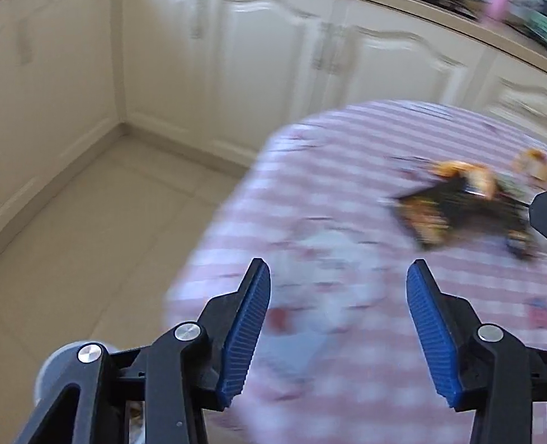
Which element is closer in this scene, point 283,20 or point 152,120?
point 283,20

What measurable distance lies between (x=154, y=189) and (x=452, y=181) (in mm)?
1131

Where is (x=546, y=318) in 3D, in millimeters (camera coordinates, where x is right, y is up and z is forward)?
(209, -86, 205)

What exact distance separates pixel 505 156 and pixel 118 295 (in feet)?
3.26

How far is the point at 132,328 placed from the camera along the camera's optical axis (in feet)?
2.88

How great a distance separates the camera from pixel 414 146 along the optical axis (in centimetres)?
34.3

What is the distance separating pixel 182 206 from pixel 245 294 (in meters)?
1.14

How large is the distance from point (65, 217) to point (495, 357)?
129.0cm

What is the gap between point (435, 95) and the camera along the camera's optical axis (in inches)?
31.48

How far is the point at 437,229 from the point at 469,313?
18.9 cm

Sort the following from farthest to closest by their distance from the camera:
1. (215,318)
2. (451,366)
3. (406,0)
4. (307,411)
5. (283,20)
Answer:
(283,20), (406,0), (307,411), (215,318), (451,366)

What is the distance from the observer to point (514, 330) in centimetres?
19.8

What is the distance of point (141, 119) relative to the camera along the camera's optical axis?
130.0cm

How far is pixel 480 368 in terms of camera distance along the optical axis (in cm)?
6.5

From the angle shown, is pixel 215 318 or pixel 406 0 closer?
pixel 215 318

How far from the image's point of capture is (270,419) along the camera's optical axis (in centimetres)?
16.1

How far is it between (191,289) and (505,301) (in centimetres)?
23.0

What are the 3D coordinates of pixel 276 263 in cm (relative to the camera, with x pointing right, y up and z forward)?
(0.1, -2.7, 22.5)

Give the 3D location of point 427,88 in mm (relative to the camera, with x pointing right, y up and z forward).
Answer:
(400, 351, 797)

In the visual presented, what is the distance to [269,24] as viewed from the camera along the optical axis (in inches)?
33.25

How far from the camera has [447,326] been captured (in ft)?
0.26

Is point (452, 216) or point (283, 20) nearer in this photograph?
point (452, 216)

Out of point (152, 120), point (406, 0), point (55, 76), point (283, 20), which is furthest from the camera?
point (152, 120)
